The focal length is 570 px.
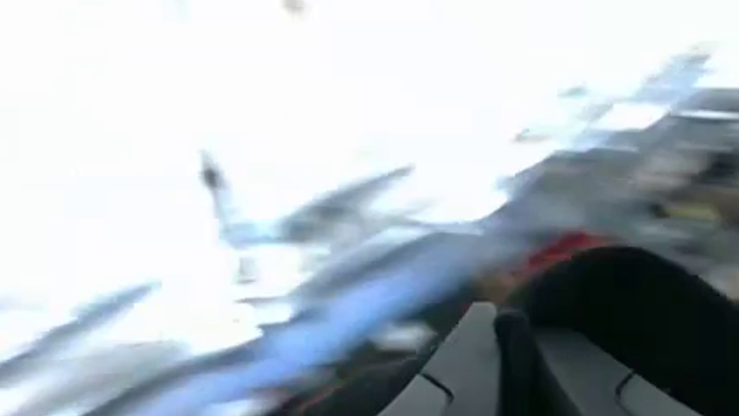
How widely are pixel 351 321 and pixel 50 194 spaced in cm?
153.9

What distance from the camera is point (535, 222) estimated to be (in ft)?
10.410

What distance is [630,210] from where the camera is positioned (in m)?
3.144

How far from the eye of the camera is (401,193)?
3121 mm

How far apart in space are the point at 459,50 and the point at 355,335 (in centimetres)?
164.1

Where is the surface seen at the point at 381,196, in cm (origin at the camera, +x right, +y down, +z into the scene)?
(7.7, -6.0, 312.3)

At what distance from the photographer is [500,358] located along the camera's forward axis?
0.258 ft

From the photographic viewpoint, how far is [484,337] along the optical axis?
85 mm

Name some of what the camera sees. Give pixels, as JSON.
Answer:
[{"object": "small black cloth", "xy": [656, 332]}]

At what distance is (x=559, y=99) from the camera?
3097 mm

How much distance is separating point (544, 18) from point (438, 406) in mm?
3265

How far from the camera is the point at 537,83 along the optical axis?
3.082 meters

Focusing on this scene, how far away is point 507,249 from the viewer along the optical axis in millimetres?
3162

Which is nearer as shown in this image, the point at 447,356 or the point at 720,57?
the point at 447,356

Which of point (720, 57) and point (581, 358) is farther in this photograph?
point (720, 57)

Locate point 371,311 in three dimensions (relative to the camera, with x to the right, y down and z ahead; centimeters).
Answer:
(1.9, 57.0, 315.2)
